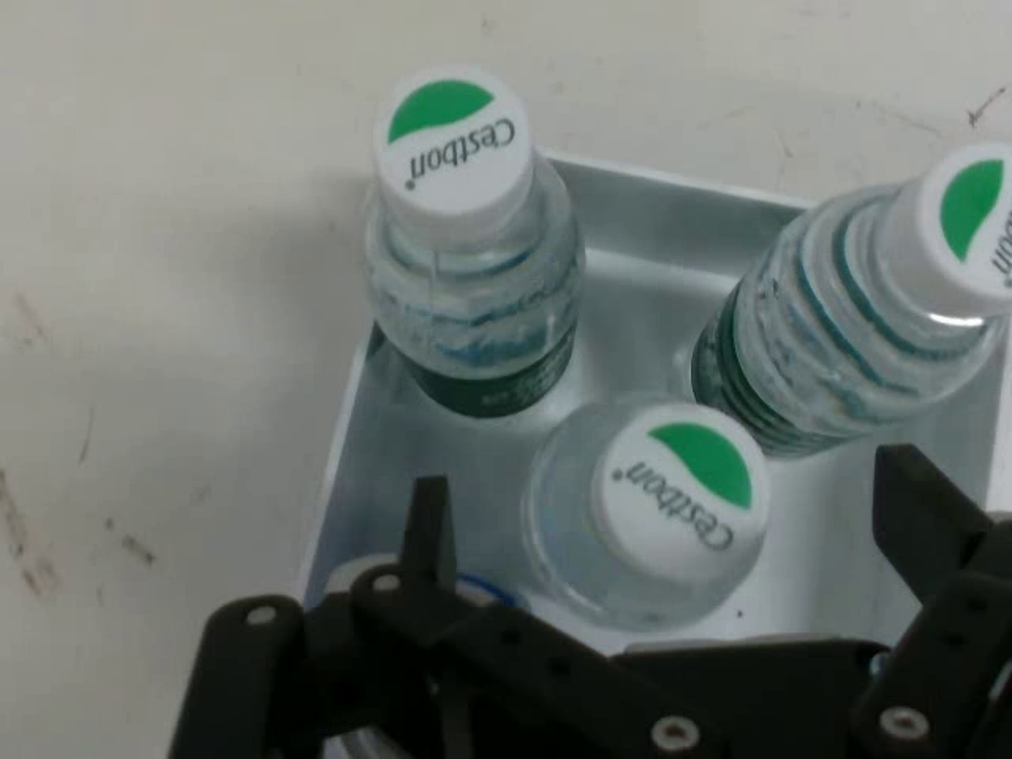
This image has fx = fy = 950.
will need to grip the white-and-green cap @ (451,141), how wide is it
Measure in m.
0.030 m
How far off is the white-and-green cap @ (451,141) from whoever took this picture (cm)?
18.4 cm
